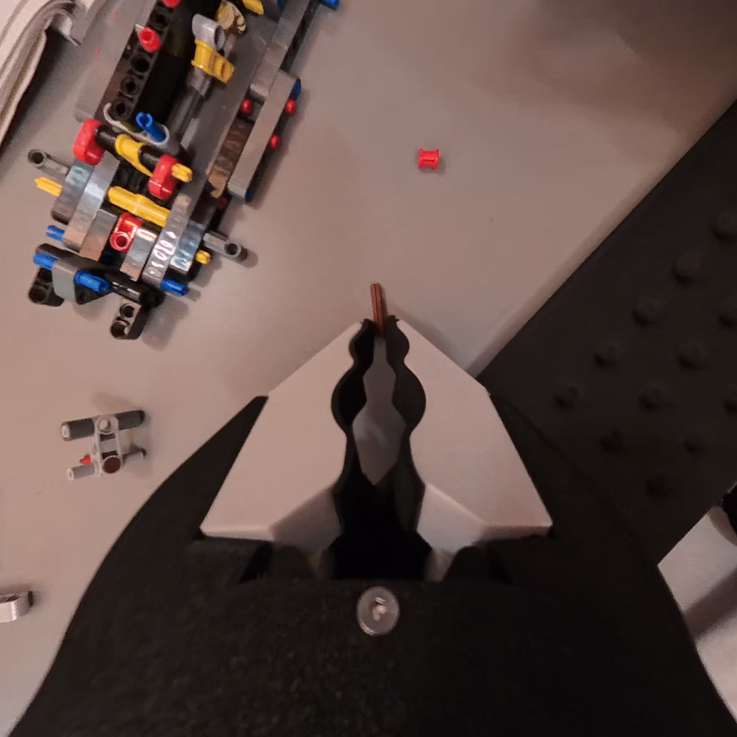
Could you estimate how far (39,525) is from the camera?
0.527 ft

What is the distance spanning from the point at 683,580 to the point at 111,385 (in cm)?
26.2

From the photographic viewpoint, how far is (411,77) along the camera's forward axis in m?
0.149

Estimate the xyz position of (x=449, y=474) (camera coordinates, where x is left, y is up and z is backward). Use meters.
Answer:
(-0.017, -0.022, -0.074)

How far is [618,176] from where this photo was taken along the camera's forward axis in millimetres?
147

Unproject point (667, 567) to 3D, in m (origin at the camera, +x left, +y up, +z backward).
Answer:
(-0.131, -0.087, -0.149)

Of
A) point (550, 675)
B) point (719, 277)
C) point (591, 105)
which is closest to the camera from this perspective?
point (550, 675)

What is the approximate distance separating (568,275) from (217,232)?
0.502 feet

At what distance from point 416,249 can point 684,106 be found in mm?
130

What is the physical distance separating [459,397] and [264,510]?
5.5 centimetres

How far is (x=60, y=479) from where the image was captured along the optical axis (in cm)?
16.0

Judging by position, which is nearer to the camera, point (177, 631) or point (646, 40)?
point (177, 631)

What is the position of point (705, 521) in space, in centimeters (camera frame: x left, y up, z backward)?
(-14.8, -6.7, -14.9)

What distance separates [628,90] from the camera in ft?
0.477

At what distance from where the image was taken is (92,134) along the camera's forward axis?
0.422ft

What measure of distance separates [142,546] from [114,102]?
0.457ft

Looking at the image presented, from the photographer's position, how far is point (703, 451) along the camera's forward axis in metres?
0.128

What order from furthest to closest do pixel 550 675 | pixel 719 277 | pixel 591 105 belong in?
pixel 591 105 → pixel 719 277 → pixel 550 675

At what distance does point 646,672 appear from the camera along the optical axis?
0.043 metres

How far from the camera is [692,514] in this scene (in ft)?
0.421

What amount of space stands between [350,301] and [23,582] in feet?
0.614

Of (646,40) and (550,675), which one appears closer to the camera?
(550,675)

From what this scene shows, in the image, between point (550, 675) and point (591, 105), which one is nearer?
point (550, 675)
